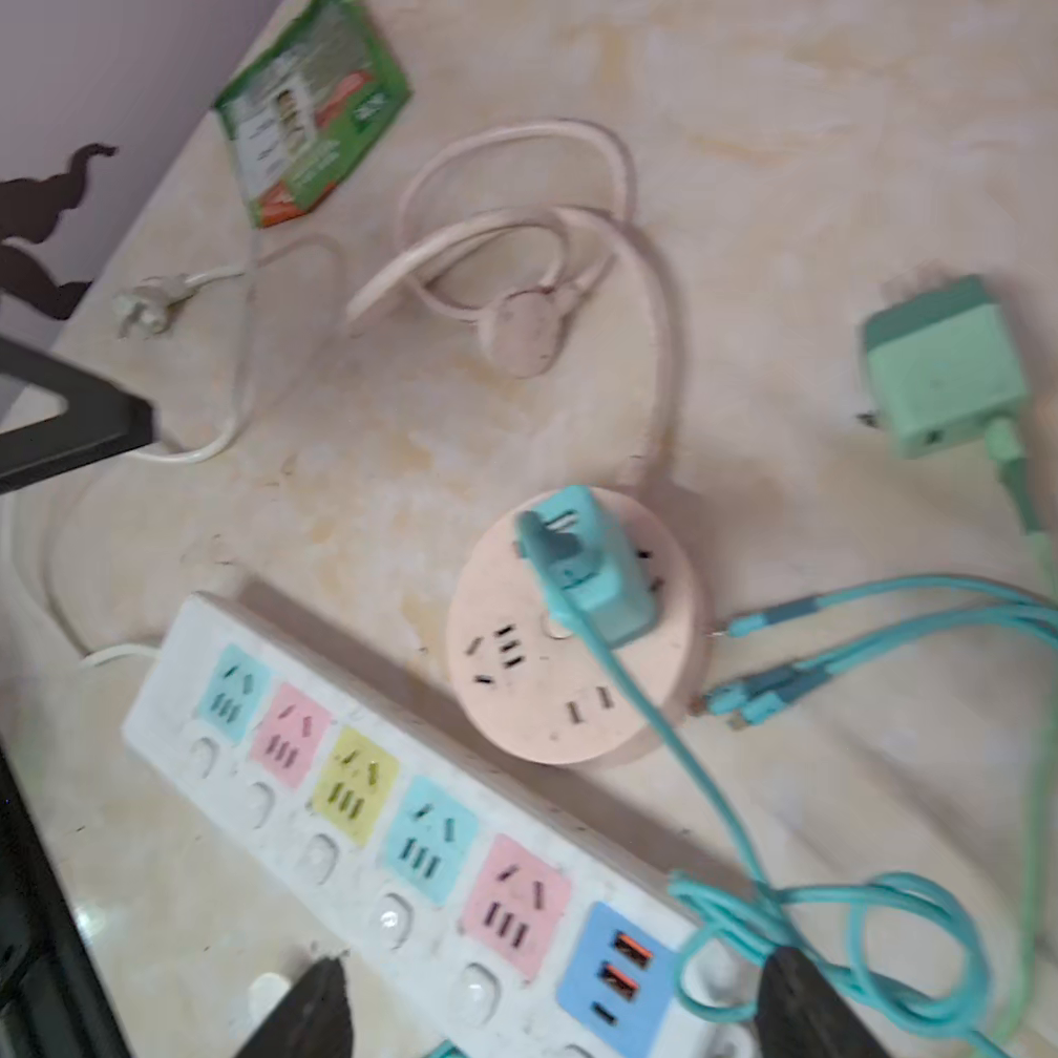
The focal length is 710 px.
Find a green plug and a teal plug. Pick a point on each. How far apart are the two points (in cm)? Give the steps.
Green plug: at (949, 380), depth ≈ 23.2 cm
Teal plug: at (585, 551), depth ≈ 21.6 cm
Offset in the image plane ≈ 13.2 cm
Depth offset = 23.2 - 21.6 = 1.6 cm
Straight-line distance = √(offset in the image plane² + depth offset²) = √(13.2² + 1.6²) = 13.3 cm
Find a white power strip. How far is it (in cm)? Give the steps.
Location: (522, 931)
Edges: (362, 956), (520, 787)
Size in the image = √((520 - 362)² + (956 - 787)²) = 231 px
Real size ≈ 8.5 cm
Depth = focal length · real size / size in the image = 710 · 8.5 / 231 = 26.1 cm
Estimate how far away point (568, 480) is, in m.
0.315
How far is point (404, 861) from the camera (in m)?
0.267
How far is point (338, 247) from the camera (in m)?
0.423
